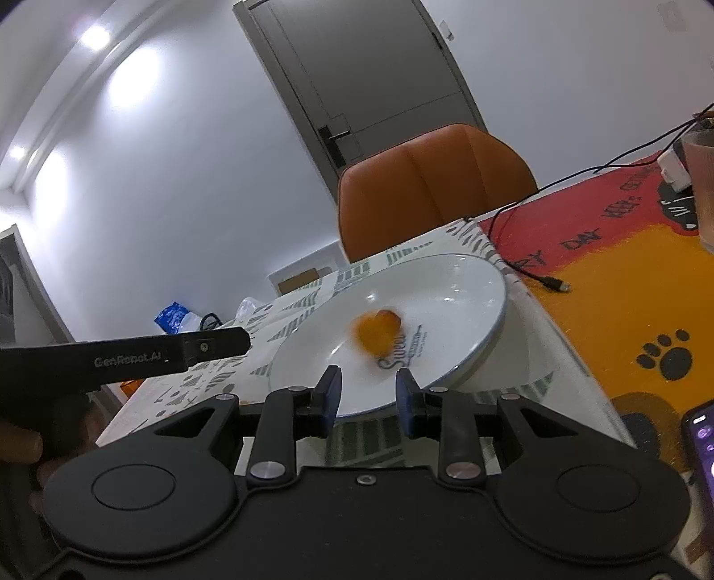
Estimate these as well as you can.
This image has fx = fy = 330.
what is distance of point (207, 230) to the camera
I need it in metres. approximately 1.769m
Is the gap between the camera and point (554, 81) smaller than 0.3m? no
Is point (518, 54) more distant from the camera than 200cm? no
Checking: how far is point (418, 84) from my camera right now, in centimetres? approximately 143.4cm
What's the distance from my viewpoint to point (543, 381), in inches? approximately 6.9in
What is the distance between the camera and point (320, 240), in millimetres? approximately 1783mm
